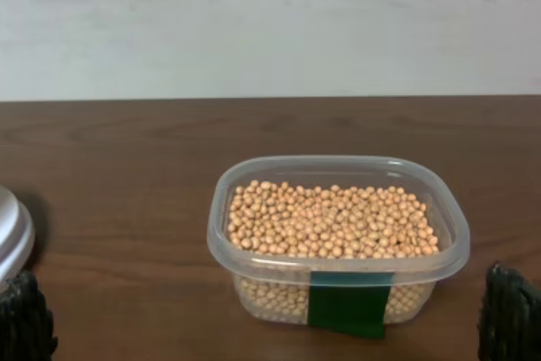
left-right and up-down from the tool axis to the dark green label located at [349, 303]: 5.6 centimeters to the right and 11.7 centimeters down
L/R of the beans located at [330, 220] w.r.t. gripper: right
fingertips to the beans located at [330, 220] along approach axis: 18.2 centimeters
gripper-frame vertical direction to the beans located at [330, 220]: down
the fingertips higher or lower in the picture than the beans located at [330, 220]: lower
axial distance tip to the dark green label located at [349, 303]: 13.5 centimeters
